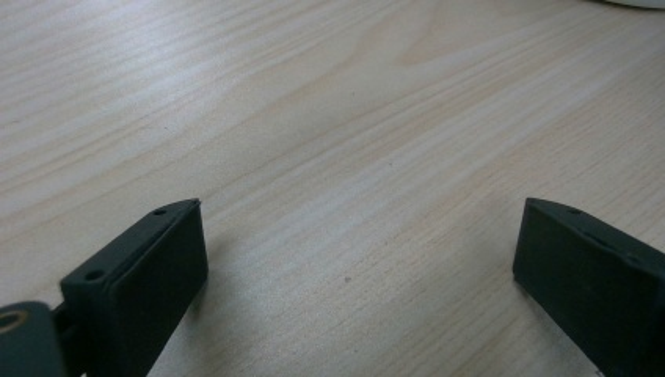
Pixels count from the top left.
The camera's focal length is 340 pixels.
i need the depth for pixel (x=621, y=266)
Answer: ~0.059m
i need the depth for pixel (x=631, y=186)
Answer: ~0.118m
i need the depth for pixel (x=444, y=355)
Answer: ~0.094m
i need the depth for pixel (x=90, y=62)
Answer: ~0.141m
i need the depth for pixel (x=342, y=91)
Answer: ~0.136m
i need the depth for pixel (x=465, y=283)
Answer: ~0.102m
